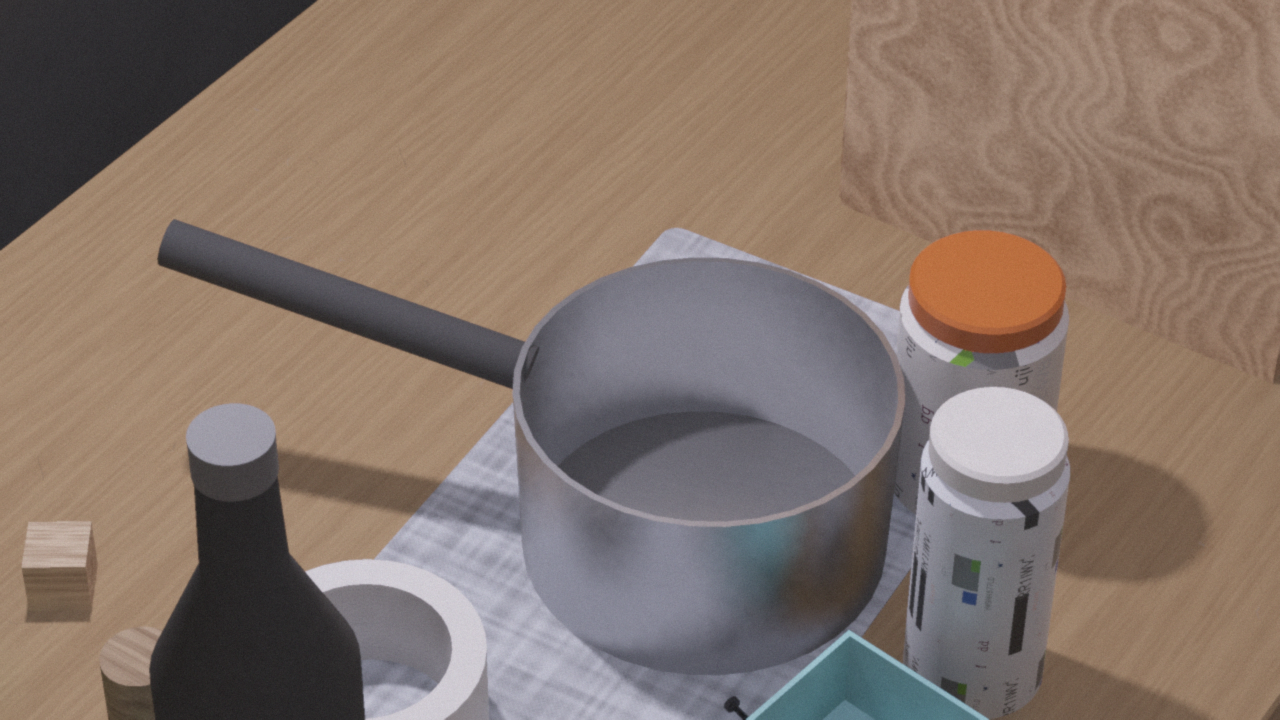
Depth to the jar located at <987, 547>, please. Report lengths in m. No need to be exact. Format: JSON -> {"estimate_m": 1.3}
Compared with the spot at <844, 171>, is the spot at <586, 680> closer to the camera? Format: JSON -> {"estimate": true}
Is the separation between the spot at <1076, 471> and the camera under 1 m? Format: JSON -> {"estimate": false}
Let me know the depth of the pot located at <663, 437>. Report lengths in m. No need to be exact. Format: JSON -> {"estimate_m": 1.5}
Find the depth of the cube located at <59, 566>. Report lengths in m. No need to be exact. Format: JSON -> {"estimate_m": 1.4}
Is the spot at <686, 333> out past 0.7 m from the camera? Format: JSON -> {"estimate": true}
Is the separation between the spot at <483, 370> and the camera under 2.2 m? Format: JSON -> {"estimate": true}
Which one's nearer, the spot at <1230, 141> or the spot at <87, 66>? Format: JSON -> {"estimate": "spot at <1230, 141>"}
